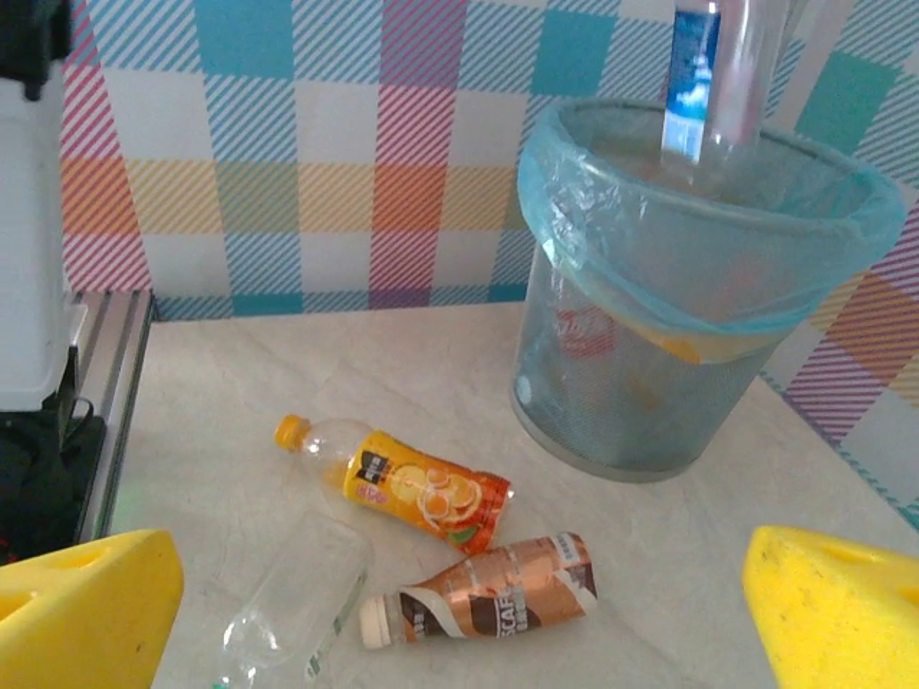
Query: If the camera pans right, does the blue-labelled bottle at 694,86 leave the frame earlier or later than whatever is at the centre right now?
Result: Later.
Query: Which half, bottom or top, does the blue-labelled bottle at 694,86 occupy after the frame is given a three-quarter turn anticlockwise?
Result: Bottom.
Query: Where would you grab the bin at 675,361, its right or left side, to pull it out toward the nearest side edge of the image?
Result: Right.
